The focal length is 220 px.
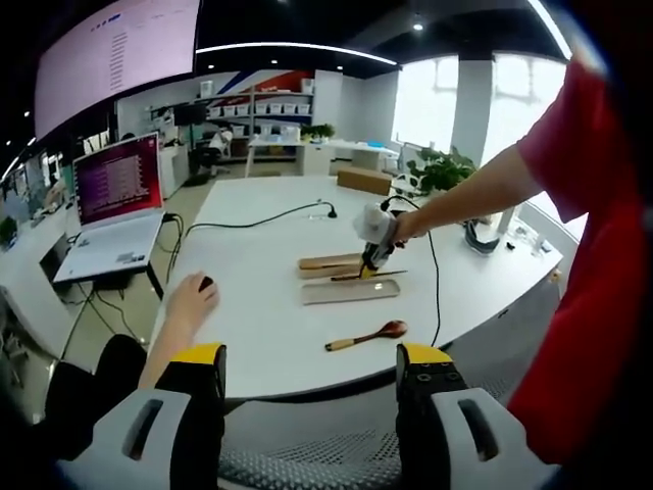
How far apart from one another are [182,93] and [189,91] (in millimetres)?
217

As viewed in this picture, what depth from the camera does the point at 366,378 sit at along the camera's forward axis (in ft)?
1.06

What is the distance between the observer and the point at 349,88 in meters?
4.79

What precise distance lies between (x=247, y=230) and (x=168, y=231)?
2.16 meters

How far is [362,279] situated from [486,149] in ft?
9.02

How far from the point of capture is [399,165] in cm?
308.8

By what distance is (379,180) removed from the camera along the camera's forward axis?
109.2cm

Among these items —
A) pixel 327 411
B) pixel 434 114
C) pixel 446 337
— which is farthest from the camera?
pixel 434 114

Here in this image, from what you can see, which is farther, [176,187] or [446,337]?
[176,187]

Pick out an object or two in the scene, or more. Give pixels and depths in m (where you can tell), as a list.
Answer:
- trays (346, 290): 0.502 m
- pink-screened laptop (110, 209)
- spoon (393, 329): 0.399 m

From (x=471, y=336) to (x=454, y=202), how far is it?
321mm

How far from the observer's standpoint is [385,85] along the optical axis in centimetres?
396.6

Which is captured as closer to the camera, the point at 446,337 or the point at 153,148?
the point at 446,337

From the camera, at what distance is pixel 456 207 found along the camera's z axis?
31.4 centimetres

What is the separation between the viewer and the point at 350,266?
55.7 cm

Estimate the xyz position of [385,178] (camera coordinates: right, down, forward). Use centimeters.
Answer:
(35.9, -37.3, 108.9)

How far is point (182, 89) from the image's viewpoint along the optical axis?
3.81 m

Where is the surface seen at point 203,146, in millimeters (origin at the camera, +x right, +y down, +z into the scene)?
(-2464, -2152, 3783)
